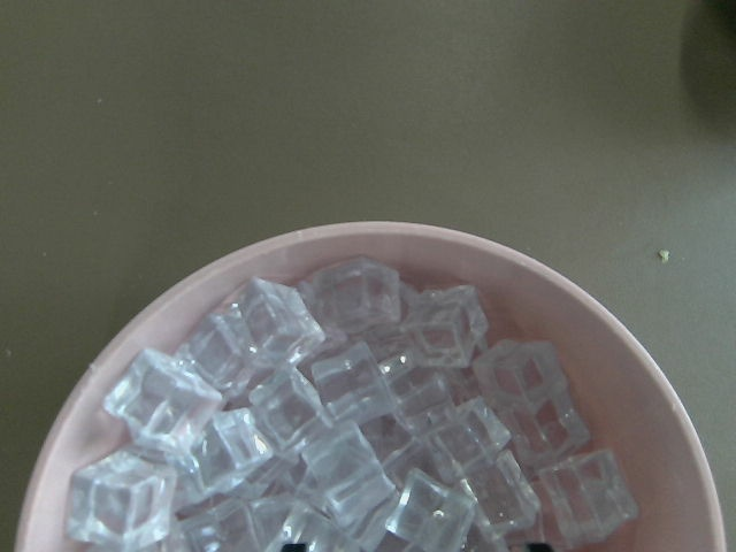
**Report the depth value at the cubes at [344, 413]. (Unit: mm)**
190 millimeters.

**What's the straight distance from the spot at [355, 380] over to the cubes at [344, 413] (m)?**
0.012 meters.

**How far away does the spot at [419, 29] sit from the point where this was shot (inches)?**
10.3 inches.

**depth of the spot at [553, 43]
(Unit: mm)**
266 millimeters.

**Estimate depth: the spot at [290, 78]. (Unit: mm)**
257 millimeters.

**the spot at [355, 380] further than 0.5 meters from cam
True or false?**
False.

